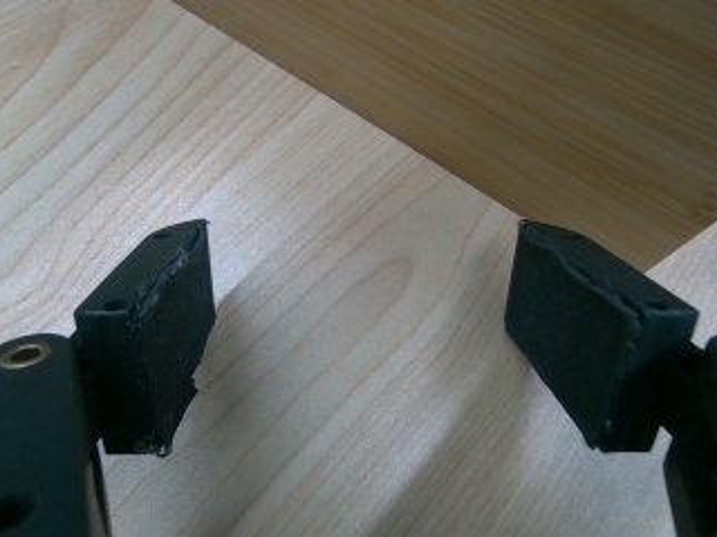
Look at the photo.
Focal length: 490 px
* **line length the spot at pixel x=632, y=200 to the box wall at x=550, y=101 (cm):** 2.5
* **the box wall at x=550, y=101 depth estimate (cm):** 9.2
* **nearer item, the spot at pixel x=128, y=92 vs the spot at pixel x=632, y=200:** spot at pixel x=632, y=200
* **more distant of the spot at pixel x=559, y=506 / the spot at pixel x=431, y=238:** spot at pixel x=431, y=238
* **the spot at pixel x=476, y=303 depth (from camera) (cm):** 10.9
